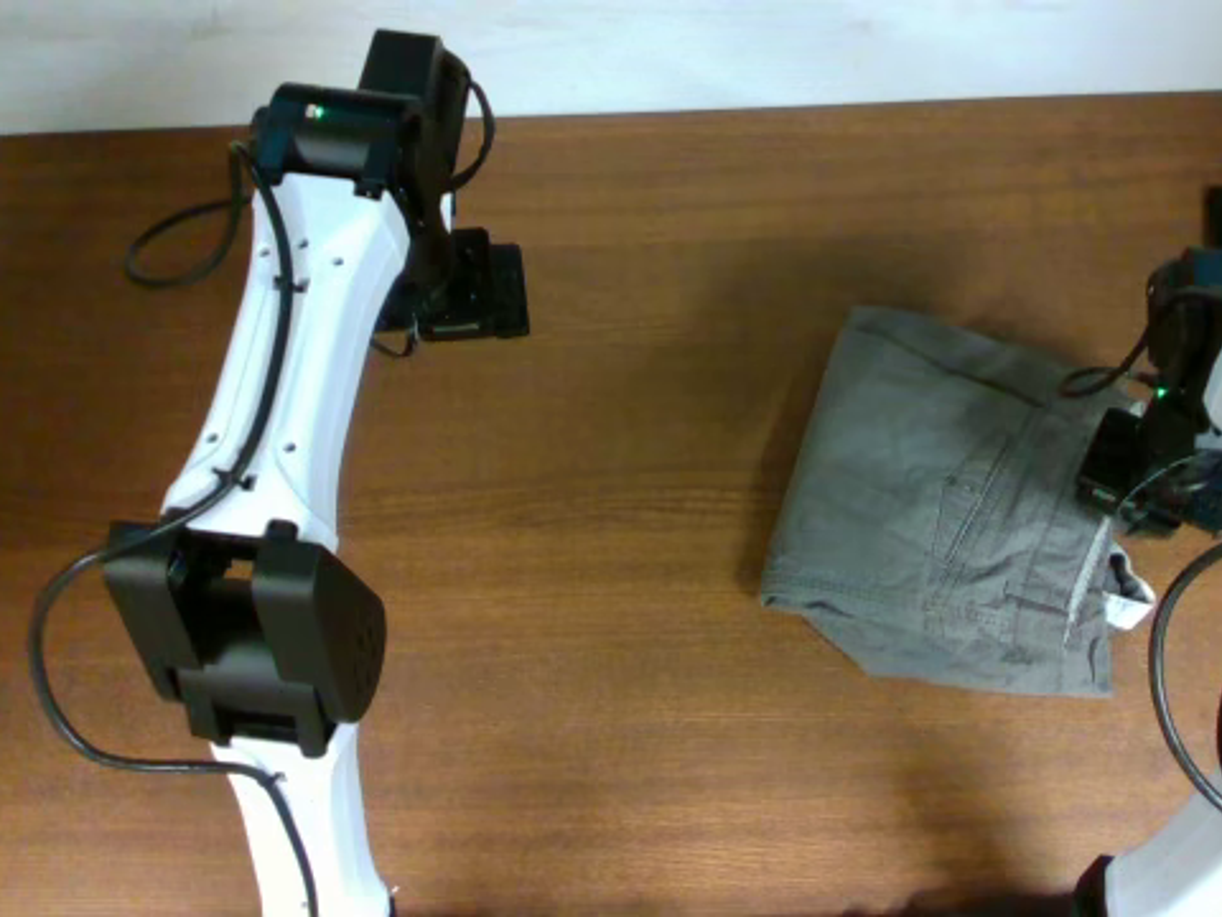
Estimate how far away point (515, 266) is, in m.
0.766
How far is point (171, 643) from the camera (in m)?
0.510
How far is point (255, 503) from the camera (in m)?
0.493
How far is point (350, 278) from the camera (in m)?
0.537
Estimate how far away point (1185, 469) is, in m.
0.751
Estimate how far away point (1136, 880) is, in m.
0.660
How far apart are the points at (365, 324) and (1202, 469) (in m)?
0.528
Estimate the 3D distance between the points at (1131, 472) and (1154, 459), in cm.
3.4
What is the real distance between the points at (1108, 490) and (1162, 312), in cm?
12.7
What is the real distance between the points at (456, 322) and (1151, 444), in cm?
45.3
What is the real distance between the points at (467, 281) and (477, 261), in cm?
1.5
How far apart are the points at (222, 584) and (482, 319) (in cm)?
25.1
